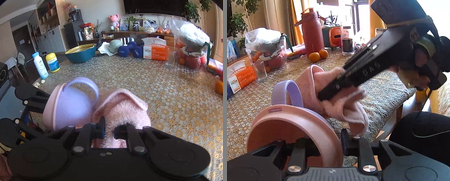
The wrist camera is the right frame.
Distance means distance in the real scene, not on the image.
Straight-line distance, the point at <357, 12> to the point at <236, 100>?
Answer: about 297.2 centimetres
Calculate the distance from the point at <363, 100> to the point at <316, 154>.
Answer: about 21.4 centimetres
Estimate the true distance between the point at <320, 102> and the point at <257, 23>.
Answer: about 187.6 centimetres
What distance separates the point at <390, 55> from the camera?
Answer: about 12.4 centimetres
how far away is the point at <357, 12> from the camera in this shot
Answer: about 253.0 centimetres
